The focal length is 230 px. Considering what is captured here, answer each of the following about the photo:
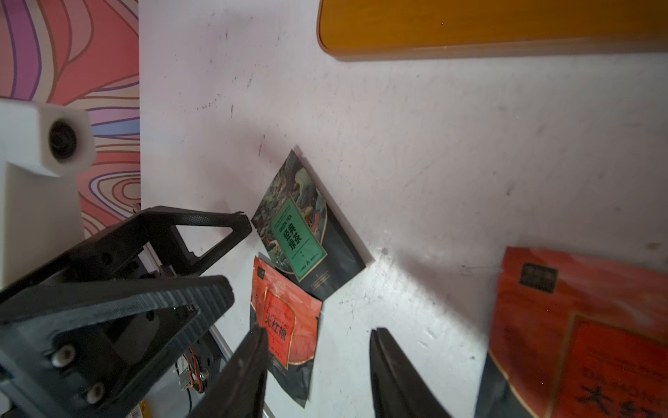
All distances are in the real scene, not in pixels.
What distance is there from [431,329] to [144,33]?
524mm

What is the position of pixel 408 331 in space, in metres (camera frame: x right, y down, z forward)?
(0.046, 0.061, 0.124)

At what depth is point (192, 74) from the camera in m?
0.269

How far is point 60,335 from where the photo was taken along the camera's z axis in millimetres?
98

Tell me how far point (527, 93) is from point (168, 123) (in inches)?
15.35

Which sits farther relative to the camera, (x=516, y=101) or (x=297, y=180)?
(x=297, y=180)

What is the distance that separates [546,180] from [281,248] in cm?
15.7

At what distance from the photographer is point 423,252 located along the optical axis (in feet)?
0.380

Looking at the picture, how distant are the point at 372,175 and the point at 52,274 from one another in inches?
7.00

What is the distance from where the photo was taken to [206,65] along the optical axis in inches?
9.65

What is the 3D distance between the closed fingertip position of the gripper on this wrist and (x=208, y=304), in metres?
0.063

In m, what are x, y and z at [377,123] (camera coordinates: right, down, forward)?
(0.030, -0.043, 0.125)

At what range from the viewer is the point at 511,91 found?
89 mm

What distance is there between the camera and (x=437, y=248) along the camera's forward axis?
0.111 m

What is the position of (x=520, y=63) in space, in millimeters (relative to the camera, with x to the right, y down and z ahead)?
(73, -50, 87)

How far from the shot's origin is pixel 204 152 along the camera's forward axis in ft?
0.869

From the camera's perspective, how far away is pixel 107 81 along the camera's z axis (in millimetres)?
419

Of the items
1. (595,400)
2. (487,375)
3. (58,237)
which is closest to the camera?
(595,400)

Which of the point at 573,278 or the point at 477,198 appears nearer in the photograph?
the point at 573,278

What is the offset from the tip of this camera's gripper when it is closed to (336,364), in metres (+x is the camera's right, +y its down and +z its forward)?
(0.009, 0.049, 0.066)

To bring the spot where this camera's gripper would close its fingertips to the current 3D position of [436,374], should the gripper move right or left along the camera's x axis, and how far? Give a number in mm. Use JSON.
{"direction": "right", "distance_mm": 56}

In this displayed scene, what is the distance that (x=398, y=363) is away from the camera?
0.235ft

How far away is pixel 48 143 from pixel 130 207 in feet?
1.573

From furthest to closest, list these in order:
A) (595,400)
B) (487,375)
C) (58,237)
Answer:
(58,237), (487,375), (595,400)

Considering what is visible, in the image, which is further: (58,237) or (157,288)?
(58,237)

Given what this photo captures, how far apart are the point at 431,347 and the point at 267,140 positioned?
0.169 metres

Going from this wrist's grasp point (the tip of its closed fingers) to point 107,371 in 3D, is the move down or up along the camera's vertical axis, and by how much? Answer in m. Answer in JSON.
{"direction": "down", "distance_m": 0.019}
